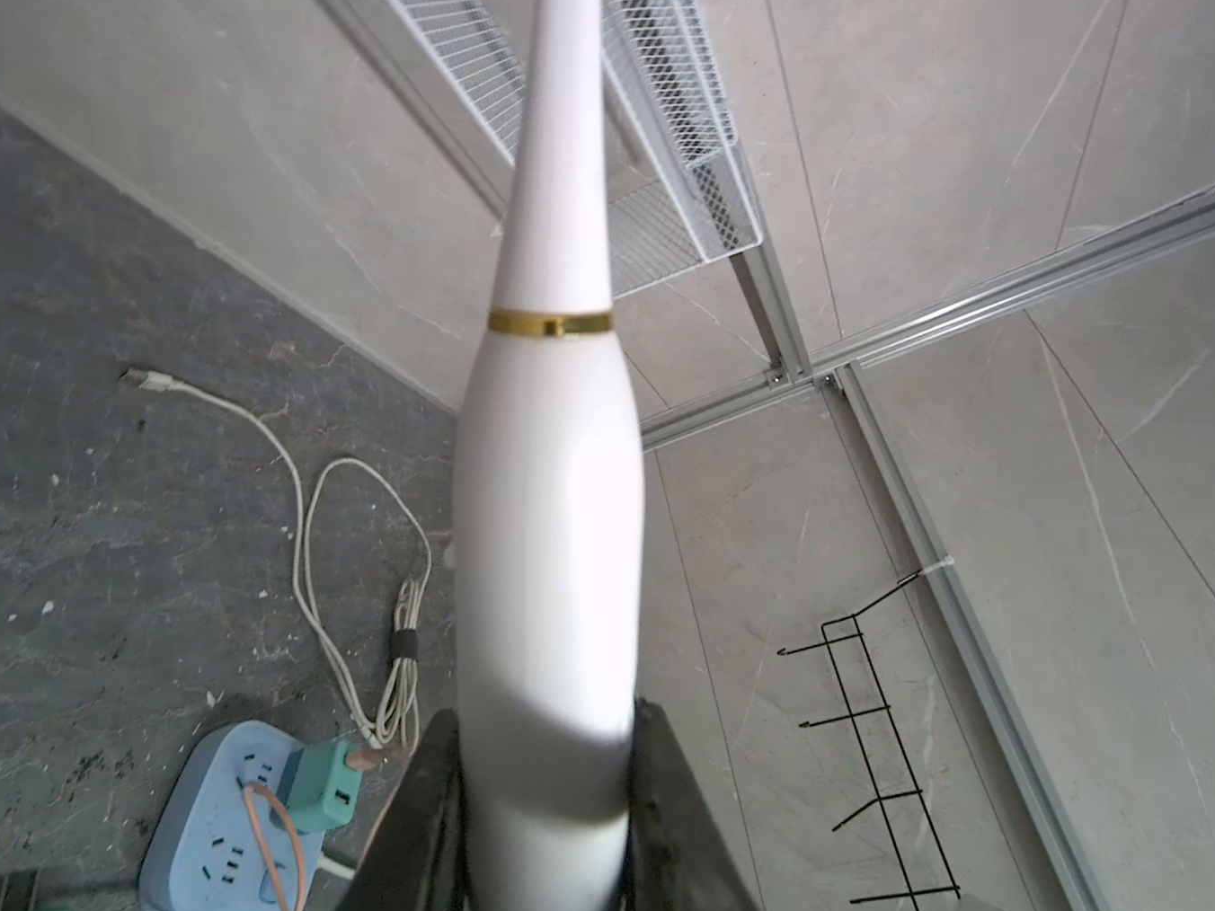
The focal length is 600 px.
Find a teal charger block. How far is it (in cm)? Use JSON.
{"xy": [320, 783], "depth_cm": 35.8}
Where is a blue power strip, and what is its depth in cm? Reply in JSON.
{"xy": [206, 896], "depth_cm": 32.1}
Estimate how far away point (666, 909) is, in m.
0.064
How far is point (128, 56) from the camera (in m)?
0.404
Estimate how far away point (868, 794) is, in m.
0.645
